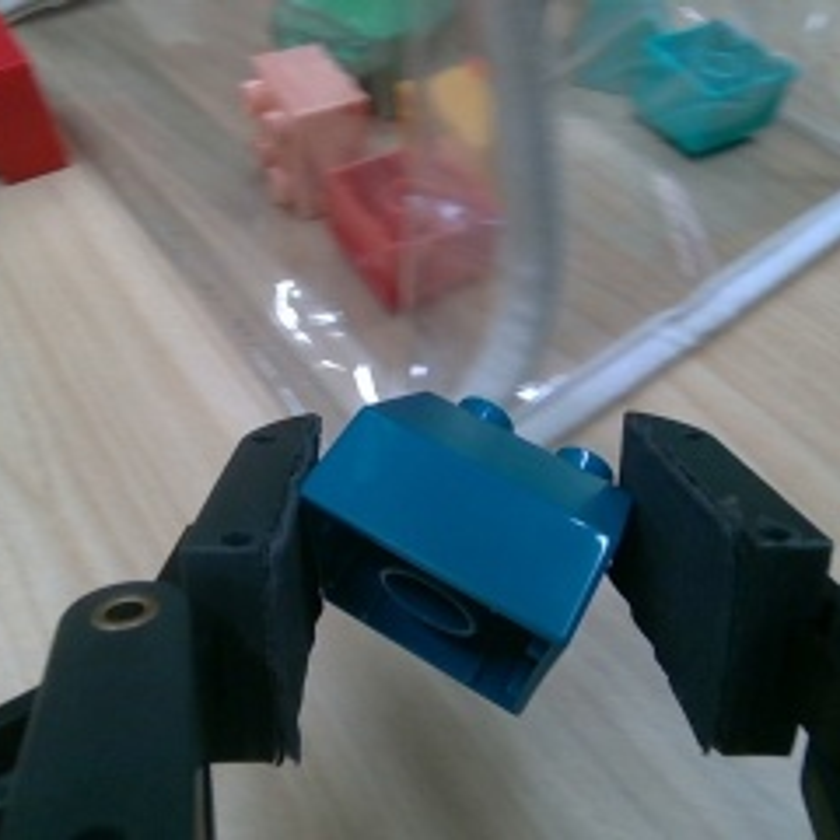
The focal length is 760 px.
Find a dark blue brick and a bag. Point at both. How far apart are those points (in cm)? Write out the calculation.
Dark blue brick: pixel (463, 540), depth ≈ 8.0 cm
Bag: pixel (649, 211), depth ≈ 21.5 cm
Offset in the image plane ≈ 9.5 cm
Depth offset = 21.5 - 8.0 = 13.5 cm
Distance = sqrt(offset in the image plane^2 + depth offset^2) = sqrt(9.5^2 + 13.5^2) = 16.5 cm
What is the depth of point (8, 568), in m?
0.147
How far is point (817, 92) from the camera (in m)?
0.256
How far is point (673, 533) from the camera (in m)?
0.082
